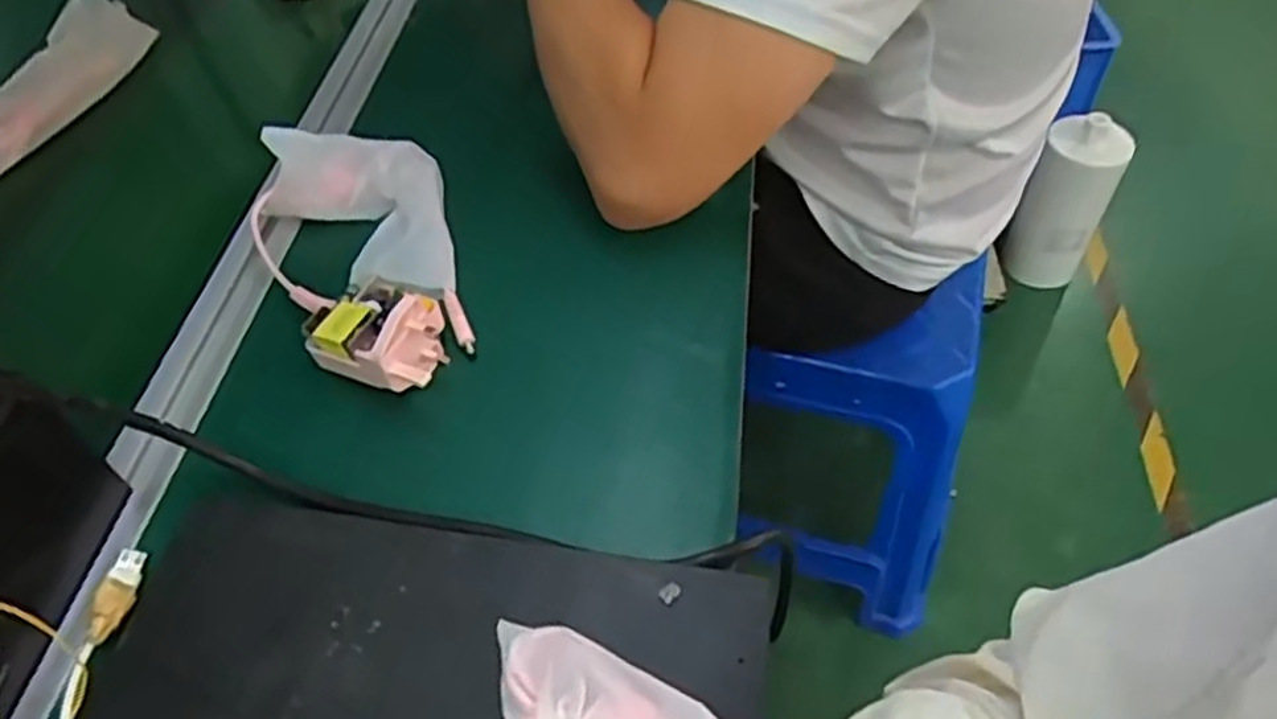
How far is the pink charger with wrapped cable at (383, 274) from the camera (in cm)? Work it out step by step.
Endpoints: (367, 138), (368, 386)
Real size ≈ 15.3 cm
Apparent size = sqrt((368 - 367)^2 + (386 - 138)^2) = 248 px
Focal length ≈ 900 px
Distance = focal length * real size / apparent size = 900 * 15.3 / 248 = 55.5 cm
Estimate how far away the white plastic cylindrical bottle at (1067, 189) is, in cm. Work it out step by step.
Endpoints: (1106, 113), (1021, 284)
Real size ≈ 30.0 cm
Apparent size = sqrt((1106 - 1021)^2 + (284 - 113)^2) = 191 px
Distance = focal length * real size / apparent size = 900 * 30.0 / 191 = 141.4 cm
